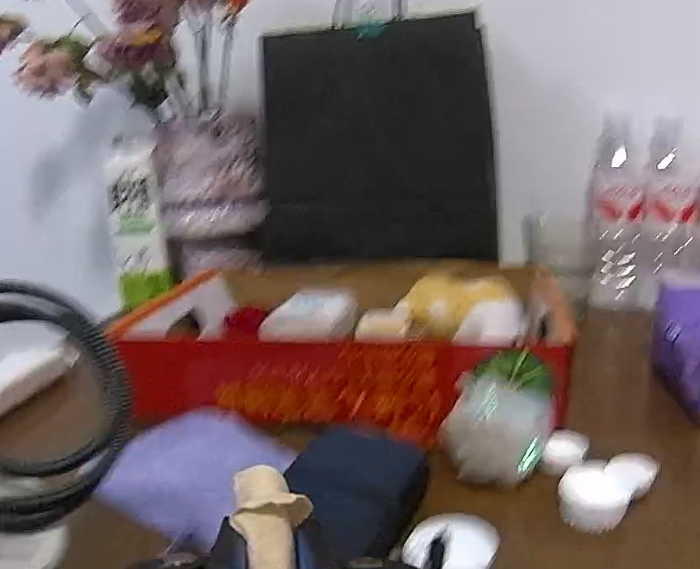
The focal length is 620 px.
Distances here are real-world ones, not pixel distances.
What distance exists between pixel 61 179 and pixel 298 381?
674 millimetres

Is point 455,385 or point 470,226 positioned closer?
point 455,385

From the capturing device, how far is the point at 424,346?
1.217ft

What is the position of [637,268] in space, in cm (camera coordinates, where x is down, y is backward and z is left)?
(-2.8, -64.0, -32.1)

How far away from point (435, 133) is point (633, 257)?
256 millimetres

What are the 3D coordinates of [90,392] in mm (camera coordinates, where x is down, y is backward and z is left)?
(90, -497, 225)

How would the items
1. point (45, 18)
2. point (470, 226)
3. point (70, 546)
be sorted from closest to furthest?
point (70, 546)
point (470, 226)
point (45, 18)

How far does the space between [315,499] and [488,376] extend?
0.131m

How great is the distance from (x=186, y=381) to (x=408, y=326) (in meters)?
0.205

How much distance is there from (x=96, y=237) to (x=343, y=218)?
43.6cm

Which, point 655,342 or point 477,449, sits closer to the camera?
point 477,449

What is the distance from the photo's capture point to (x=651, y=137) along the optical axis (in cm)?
63.1

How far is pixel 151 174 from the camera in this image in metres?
0.726

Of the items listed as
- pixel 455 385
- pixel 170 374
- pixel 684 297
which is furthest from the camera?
pixel 684 297

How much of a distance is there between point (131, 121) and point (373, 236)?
0.412 m

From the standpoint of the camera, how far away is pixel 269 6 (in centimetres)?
71.9

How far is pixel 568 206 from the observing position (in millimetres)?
689

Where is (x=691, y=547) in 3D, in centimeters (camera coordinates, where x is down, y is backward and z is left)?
(12.4, -26.1, -18.0)

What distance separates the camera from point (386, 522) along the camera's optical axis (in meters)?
0.267

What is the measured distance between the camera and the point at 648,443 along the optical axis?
0.366 meters

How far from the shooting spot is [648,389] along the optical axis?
1.472 ft

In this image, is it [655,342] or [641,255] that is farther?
[641,255]

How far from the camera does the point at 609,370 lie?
1.605 feet
